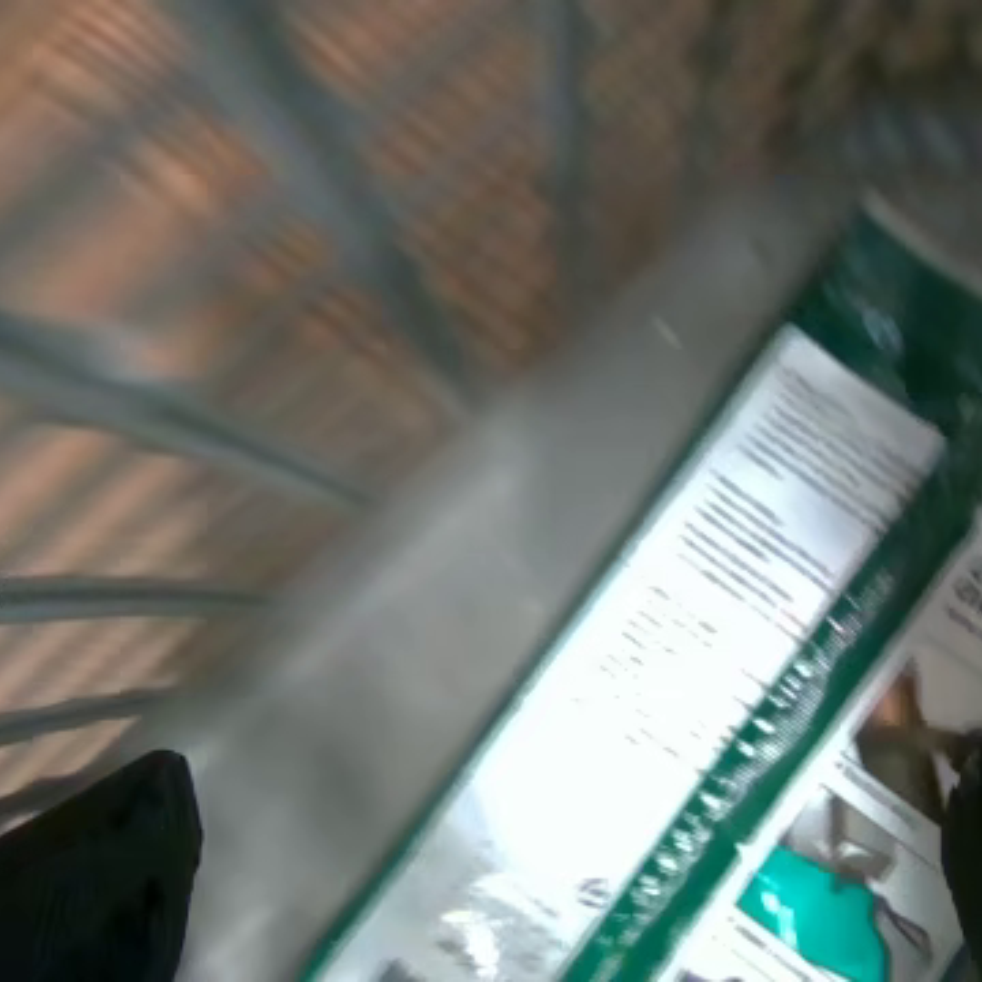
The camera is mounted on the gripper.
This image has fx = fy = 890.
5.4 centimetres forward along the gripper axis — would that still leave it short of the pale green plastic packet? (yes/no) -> yes
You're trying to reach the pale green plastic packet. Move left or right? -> left
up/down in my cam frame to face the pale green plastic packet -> down
